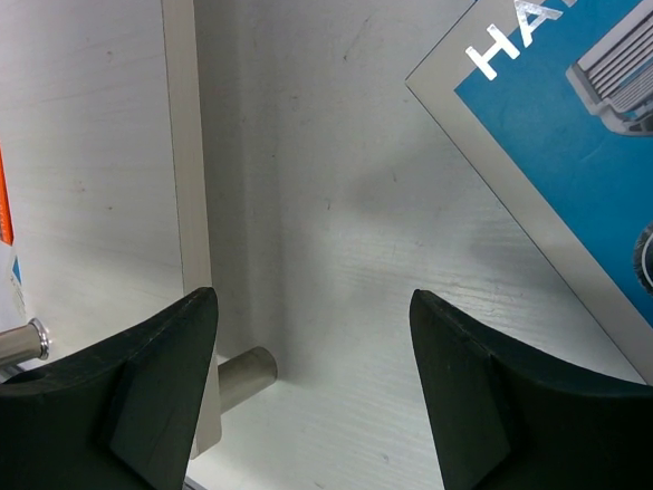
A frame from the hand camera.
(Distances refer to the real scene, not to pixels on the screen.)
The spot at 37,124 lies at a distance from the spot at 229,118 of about 0.115m.
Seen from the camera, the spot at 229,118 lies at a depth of 0.247m.
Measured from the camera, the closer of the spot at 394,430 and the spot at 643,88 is the spot at 643,88.
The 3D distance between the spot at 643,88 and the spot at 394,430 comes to 0.177m.
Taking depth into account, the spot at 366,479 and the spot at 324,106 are 0.195m apart.
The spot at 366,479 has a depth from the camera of 0.237m.
